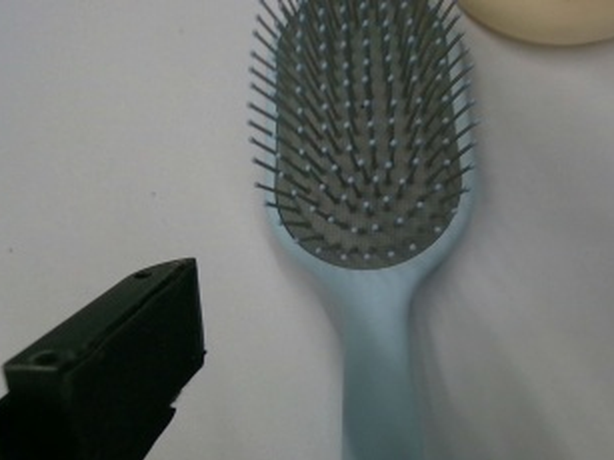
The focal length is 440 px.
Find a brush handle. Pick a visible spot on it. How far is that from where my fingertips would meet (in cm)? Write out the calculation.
Where the fingertips would meet: pixel (404, 265), depth ≈ 11.2 cm
Brush handle: pixel (383, 439), depth ≈ 12.9 cm
Forward = object depth − fingertip depth = 12.9 − 11.2 = 1.7 cm
Right of the fingertips ≈ -0.5 cm
Down from the fingertips ≈ 5.3 cm
Total distance = √(forward² + right² + down²) = √(1.7² + (-0.5)² + 5.3²) = 5.6 cm
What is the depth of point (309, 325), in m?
0.155
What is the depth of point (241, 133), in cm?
17.3
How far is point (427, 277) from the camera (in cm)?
15.5
